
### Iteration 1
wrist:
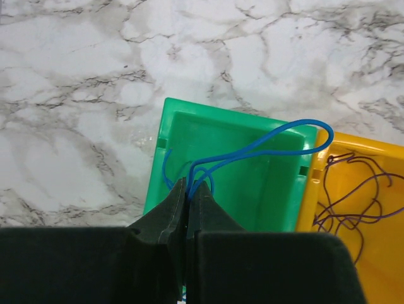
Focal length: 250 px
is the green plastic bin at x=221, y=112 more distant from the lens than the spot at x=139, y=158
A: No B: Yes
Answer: A
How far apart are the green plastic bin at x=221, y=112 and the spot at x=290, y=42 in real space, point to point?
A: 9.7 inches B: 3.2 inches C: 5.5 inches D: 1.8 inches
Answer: C
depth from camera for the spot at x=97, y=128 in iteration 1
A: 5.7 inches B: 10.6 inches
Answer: B

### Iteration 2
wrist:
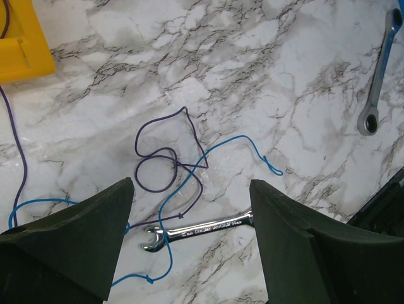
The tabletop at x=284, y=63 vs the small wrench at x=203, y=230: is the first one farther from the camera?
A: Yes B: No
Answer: A
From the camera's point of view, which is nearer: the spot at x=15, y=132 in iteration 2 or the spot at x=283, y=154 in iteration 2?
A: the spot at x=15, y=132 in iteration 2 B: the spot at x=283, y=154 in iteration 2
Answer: A
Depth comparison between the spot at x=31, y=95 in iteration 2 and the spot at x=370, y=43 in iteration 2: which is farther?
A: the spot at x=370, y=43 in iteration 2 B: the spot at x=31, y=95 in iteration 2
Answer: A
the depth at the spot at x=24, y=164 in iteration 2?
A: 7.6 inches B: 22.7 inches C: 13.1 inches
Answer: A
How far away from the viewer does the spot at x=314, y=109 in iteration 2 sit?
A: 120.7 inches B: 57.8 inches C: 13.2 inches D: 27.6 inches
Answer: C
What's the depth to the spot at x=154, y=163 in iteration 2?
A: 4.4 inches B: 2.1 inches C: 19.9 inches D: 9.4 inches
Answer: D
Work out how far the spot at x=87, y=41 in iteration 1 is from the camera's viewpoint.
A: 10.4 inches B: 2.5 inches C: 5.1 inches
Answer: A
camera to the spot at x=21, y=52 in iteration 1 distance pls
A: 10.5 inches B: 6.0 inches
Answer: A
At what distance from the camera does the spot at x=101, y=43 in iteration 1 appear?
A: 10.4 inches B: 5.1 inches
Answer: A
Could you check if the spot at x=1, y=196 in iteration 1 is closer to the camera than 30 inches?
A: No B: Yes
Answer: B
